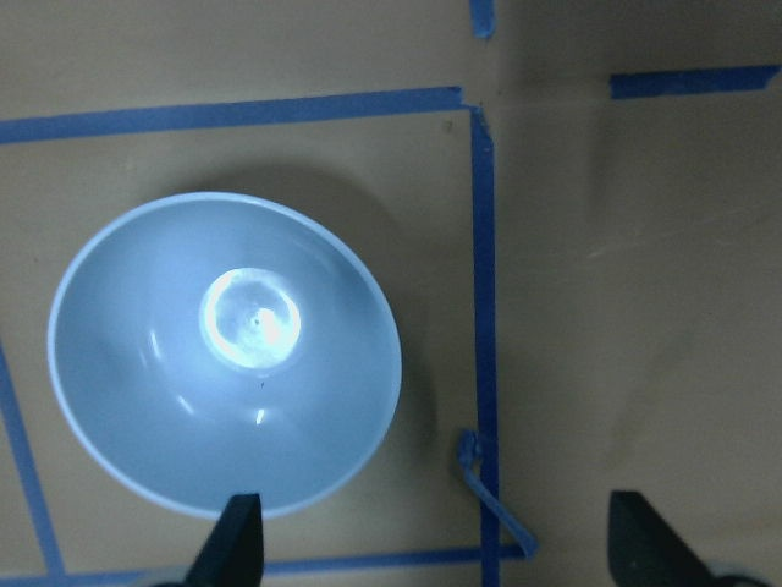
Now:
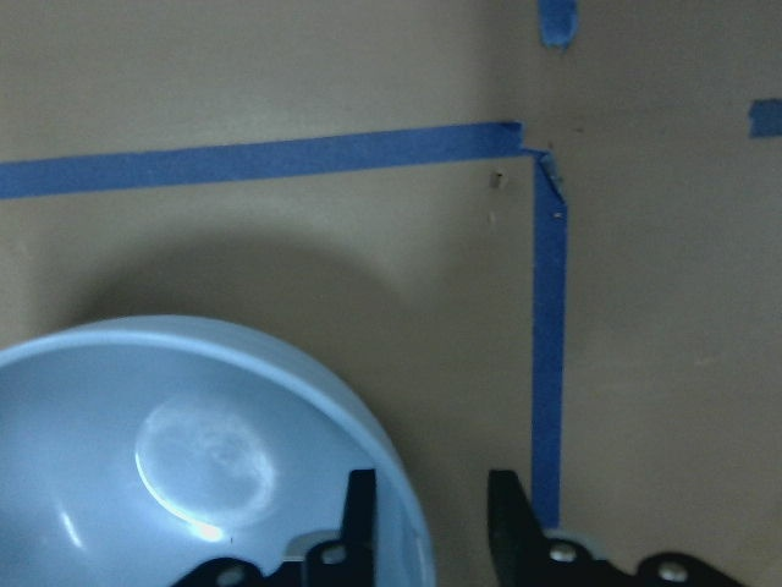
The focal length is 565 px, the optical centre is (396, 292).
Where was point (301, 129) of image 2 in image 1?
[318, 89]
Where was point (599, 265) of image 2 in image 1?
[515, 185]
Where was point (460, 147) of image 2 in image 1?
[422, 103]
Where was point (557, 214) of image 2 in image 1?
[487, 149]
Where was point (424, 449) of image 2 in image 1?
[399, 317]
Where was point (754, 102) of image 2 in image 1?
[611, 75]
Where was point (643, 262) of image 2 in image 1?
[545, 183]
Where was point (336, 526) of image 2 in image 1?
[338, 371]
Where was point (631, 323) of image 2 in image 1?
[539, 226]
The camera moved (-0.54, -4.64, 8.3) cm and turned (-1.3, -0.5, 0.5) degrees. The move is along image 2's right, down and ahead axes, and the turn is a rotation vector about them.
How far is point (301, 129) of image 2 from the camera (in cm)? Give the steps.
Match in image 1: (318, 89)
Lens distortion: small
Without the rotation = (318, 89) rotated by (1.3, 0.5, -0.5) degrees = (321, 75)
Disparity in y = 75 − 129 = -54 px
Pixels from centre = 75 − 292 = -217 px
Depth = (focal length × move down − pixels from centre × move ahead) / disparity = (565 × (-4.64) − (-217) × 8.3) / (-54) = (-2621.6 − (-1801.1)) / (-54) = -820.5 / (-54) = 15.2 cm
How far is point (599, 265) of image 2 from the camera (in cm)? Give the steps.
Match in image 1: (515, 185)
Lens distortion: small
Without the rotation = (515, 185) rotated by (1.3, 0.5, -0.5) degrees = (520, 170)
Disparity in y = 170 − 265 = -95 px
Pixels from centre = 170 − 292 = -122 px
Depth = (focal length × move down − pixels from centre × move ahead) / disparity = (565 × (-4.64) − (-122) × 8.3) / (-95) = (-2621.6 − (-1012.6)) / (-95) = -1609 / (-95) = 16.9 cm
